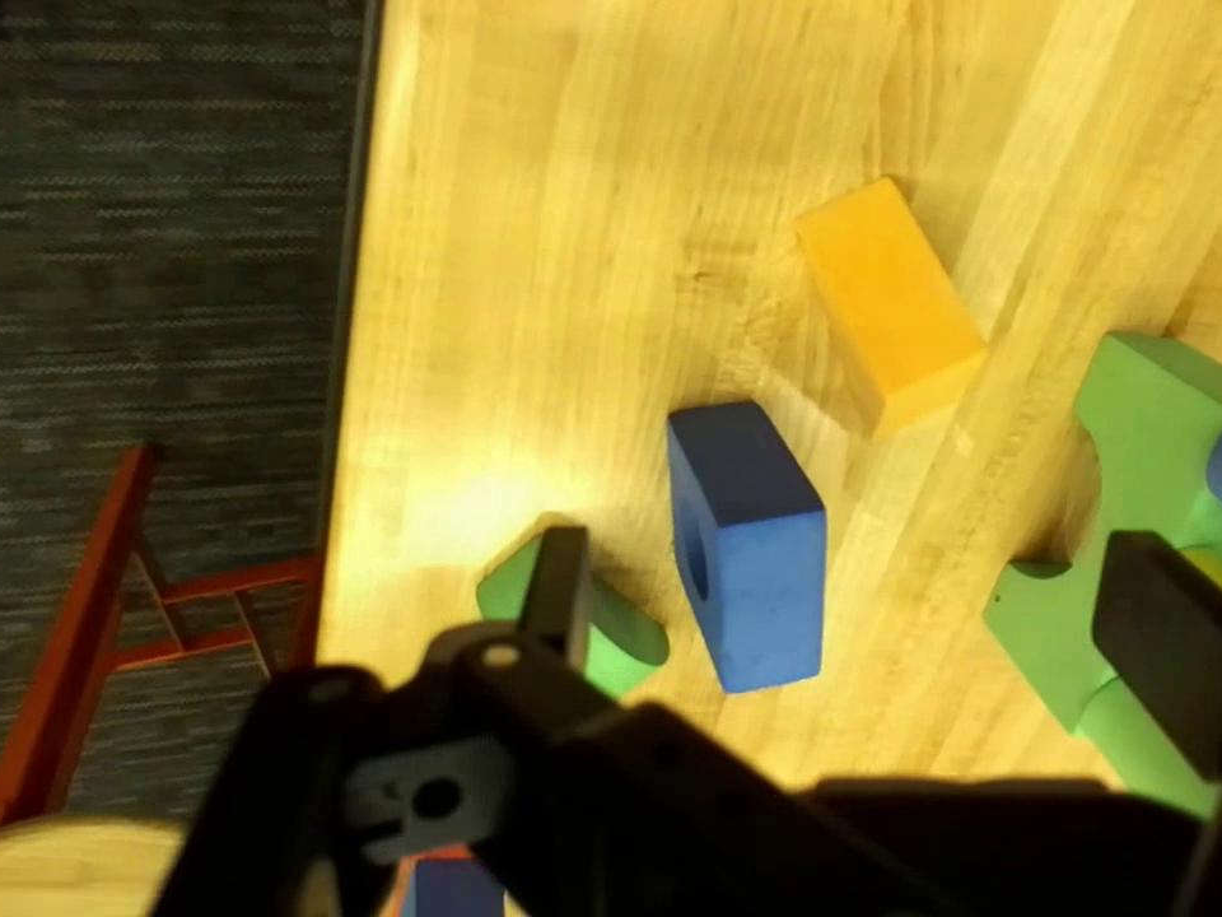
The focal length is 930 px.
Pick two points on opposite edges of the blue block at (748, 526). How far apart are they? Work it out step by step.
Actual size ≈ 10.5 cm
Edges: (733, 403), (769, 687)
Size in the image = sqrt((769 - 733)^2 + (687 - 403)^2) = 286 px
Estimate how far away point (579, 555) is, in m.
0.141
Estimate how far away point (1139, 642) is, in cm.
14.8
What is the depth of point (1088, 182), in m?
0.346
